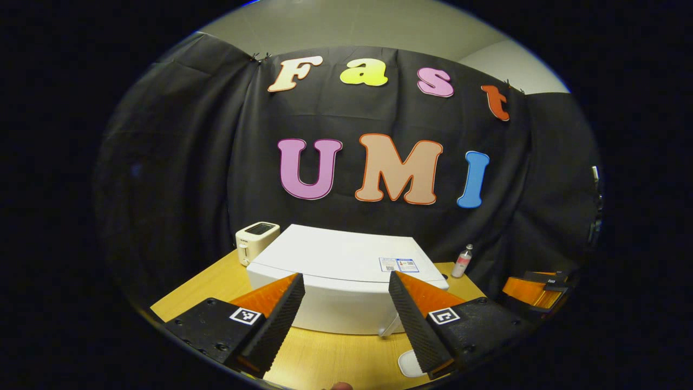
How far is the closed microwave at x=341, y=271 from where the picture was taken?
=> 30.0 cm
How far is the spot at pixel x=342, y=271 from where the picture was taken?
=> 30.2 cm
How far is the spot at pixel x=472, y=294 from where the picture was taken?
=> 41.4 cm
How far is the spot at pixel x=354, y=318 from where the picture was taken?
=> 25.8 cm
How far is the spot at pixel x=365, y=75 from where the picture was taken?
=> 62.5 cm
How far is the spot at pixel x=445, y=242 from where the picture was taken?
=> 67.4 cm
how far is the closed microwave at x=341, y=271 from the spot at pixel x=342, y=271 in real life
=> 0.3 cm
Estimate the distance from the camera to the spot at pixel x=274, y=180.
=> 75.2 cm
